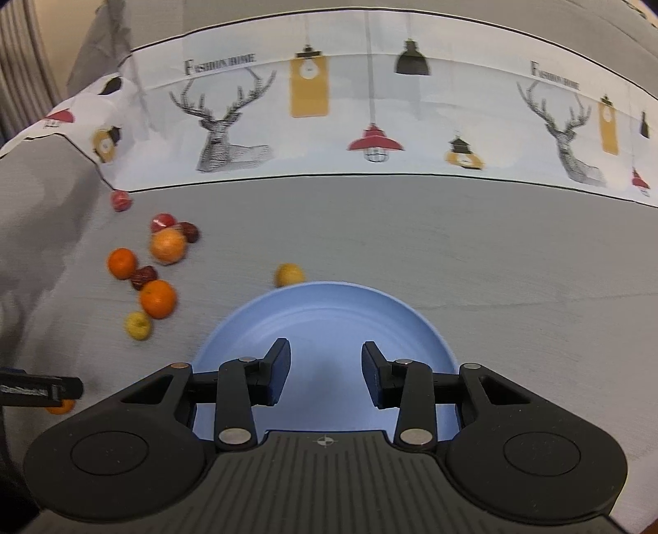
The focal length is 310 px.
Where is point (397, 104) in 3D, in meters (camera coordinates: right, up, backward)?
(0.111, 0.271, -0.424)

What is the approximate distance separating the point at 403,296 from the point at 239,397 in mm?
222

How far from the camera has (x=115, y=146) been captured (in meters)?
0.40

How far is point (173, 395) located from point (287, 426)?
15.7cm

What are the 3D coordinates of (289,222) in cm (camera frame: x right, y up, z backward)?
(-4.3, 6.1, -34.8)

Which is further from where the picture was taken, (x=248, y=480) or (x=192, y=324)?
(x=192, y=324)

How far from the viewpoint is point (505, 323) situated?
247mm

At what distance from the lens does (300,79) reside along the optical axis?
1.394 ft

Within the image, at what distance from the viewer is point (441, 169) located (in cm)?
39.9

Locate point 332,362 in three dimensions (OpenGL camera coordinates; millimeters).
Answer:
(4, -68, -237)

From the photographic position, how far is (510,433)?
2.06 inches

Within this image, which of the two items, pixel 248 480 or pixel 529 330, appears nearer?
pixel 248 480

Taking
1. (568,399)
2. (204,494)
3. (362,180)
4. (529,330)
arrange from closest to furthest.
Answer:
(204,494), (568,399), (529,330), (362,180)

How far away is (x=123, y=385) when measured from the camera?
224mm

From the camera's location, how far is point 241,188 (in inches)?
15.63

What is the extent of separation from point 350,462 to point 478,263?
0.29 metres

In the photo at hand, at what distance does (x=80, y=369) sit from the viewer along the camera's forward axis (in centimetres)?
23.0

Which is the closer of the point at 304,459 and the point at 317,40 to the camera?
the point at 304,459

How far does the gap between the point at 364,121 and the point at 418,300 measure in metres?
0.31

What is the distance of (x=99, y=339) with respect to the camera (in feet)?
0.83

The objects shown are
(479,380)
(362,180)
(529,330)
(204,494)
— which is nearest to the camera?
(204,494)

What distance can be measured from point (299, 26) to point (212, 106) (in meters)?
0.20

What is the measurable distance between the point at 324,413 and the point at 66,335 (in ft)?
0.99
